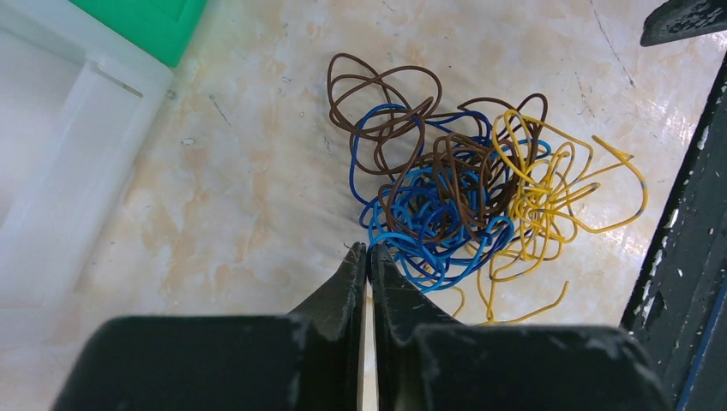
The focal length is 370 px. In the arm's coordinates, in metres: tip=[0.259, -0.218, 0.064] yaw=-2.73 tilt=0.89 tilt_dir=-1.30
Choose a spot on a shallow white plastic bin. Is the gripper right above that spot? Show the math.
Shallow white plastic bin: pixel (84, 85)
Spot straight below the gripper: (351, 241)
Gap right in the picture ≈ -0.104 m
Gap up in the picture ≈ 0.062 m
Picture right, in the arm's axes = (cos(yaw), sin(yaw)) = (cos(-2.73), sin(-2.73)) = (-0.916, -0.400)
Picture up, in the arm's axes = (-sin(yaw), cos(yaw)) = (0.400, -0.916)
Move = gap right × picture right + gap up × picture up = -0.104 × (-0.916, -0.400) + 0.062 × (0.400, -0.916) = (0.120, -0.015) m
Goal = tip + move = (0.259, -0.218) + (0.120, -0.015) = (0.379, -0.233) m
Distance to move = √(0.120² + (-0.015)²) = 0.121 m
Lined up (within 0.02 m)? 0.121 ≥ 0.02, so no
